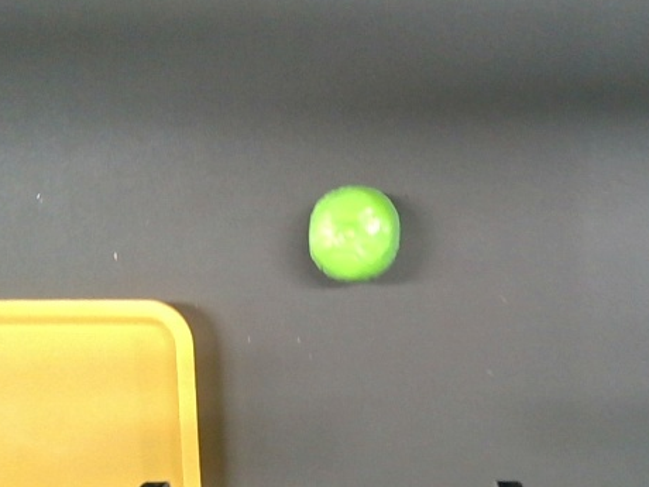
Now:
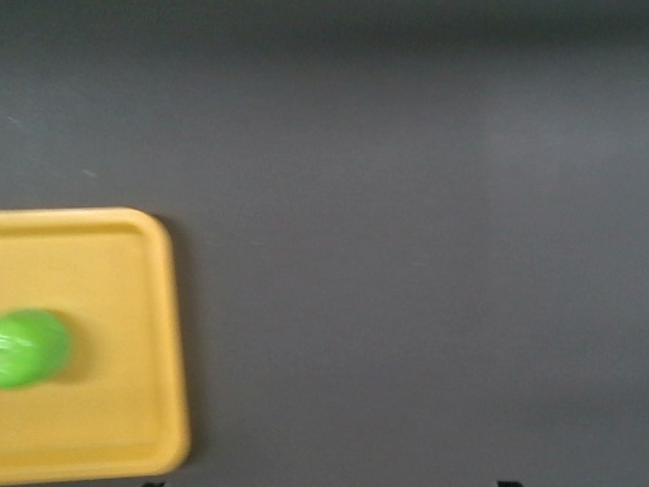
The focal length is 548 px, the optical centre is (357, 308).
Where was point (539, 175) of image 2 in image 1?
[648, 265]
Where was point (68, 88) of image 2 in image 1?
[94, 160]
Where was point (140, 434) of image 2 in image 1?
out of view
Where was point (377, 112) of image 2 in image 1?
[446, 187]
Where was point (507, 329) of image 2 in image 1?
[598, 450]
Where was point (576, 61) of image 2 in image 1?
out of view
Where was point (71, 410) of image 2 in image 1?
out of view
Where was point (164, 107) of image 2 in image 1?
[198, 182]
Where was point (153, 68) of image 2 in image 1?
[187, 137]
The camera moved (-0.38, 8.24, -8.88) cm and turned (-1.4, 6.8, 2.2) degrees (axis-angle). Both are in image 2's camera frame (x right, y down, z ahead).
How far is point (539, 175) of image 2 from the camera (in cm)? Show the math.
In image 1: (648, 265)
Lens distortion: small
Corrected for the turn = (648, 265) rotated by (1.4, -6.8, -2.2) degrees = (568, 245)
Disparity in y = 245 − 175 = 70 px
Pixels from centre = 245 − 308 = -63 px
Depth = (focal length × move down − pixels from centre × move ahead) ÷ disparity = (548 × 8.24 − (-63) × (-8.88)) ÷ 70 = (4515.52 − 559.44) ÷ 70 = 3956.08 ÷ 70 = 56.5 cm
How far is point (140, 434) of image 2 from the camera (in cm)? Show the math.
In image 1: out of view, so can't triangulate
Estimated depth ≈ 56.9 cm
